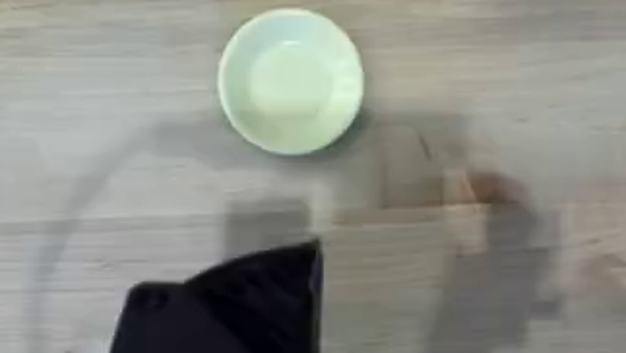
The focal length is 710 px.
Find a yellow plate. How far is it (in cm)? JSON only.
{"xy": [289, 61], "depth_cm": 39.2}
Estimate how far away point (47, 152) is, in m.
0.392
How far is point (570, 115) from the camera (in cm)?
40.5
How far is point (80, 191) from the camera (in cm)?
39.4
